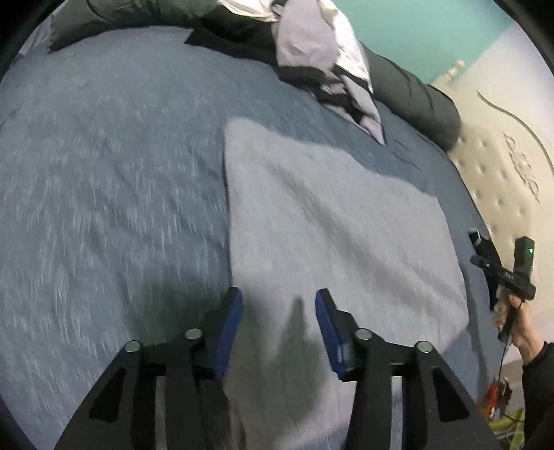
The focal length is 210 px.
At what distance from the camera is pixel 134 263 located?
128mm

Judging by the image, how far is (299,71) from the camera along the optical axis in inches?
13.73

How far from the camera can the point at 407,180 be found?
41.1 cm

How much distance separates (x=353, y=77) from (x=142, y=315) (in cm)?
57.7

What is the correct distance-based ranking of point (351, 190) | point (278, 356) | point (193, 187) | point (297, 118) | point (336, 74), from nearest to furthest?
1. point (278, 356)
2. point (193, 187)
3. point (351, 190)
4. point (297, 118)
5. point (336, 74)

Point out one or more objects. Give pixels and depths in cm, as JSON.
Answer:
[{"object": "blue bedspread", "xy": [110, 180], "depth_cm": 14.0}]

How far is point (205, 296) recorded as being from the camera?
0.473 ft

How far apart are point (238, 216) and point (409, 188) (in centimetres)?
32.3

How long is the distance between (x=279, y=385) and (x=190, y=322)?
0.264 feet

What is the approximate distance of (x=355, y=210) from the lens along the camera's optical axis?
9.01 inches

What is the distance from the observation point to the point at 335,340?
0.261 feet

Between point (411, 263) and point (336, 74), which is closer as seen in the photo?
point (411, 263)

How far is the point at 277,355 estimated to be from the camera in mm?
138

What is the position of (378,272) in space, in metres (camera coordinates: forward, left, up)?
(0.207, -0.110, -0.044)

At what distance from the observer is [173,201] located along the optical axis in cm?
16.1

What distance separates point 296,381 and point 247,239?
0.396ft

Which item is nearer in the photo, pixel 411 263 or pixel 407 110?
pixel 411 263

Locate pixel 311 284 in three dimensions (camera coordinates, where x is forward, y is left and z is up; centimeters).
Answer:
(17.3, -3.0, -4.3)
